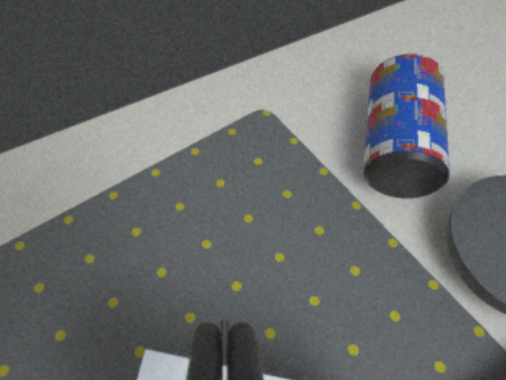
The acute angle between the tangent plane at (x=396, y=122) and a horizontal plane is 31 deg.
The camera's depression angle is 59 deg.
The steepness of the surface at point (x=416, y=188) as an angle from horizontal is 90 deg.
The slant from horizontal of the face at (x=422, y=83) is 6 deg.
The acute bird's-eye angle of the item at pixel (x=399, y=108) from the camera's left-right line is 79 deg.
